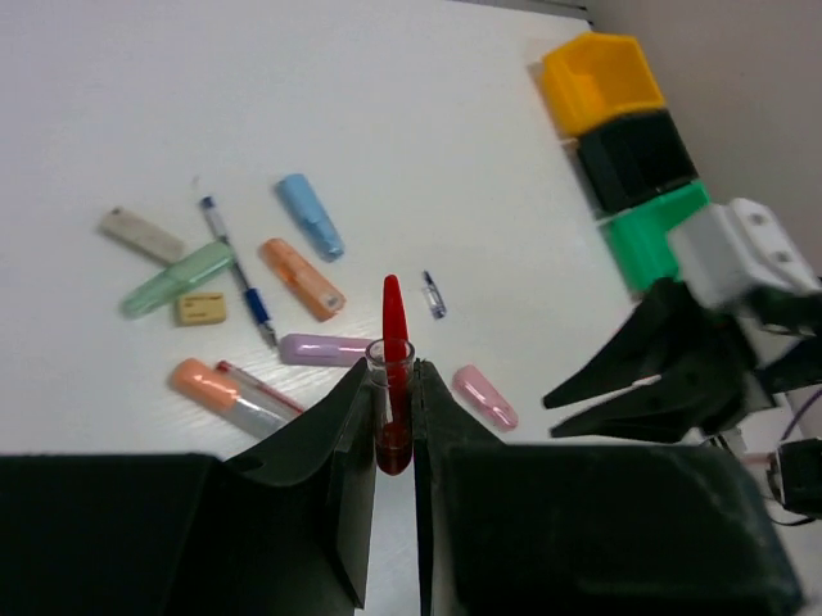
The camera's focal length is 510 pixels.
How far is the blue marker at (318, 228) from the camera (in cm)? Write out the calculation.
Physical size: about 8.3 cm
Opposite edges: (285, 177), (337, 256)
Size in the image = sqrt((337 - 285)^2 + (256 - 177)^2) = 95 px
Depth = focal length * physical size / size in the image = 510 * 8.3 / 95 = 44.6 cm
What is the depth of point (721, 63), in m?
0.826
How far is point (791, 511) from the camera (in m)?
0.595
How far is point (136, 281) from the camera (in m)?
0.368
